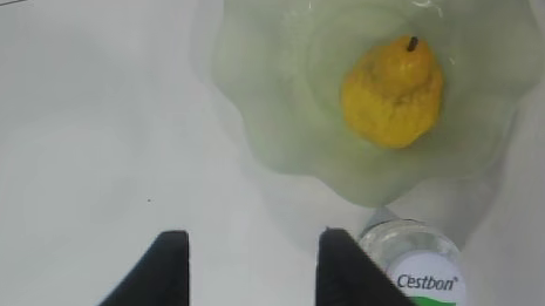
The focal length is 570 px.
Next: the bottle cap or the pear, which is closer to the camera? the bottle cap
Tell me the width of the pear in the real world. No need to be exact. 0.07 meters
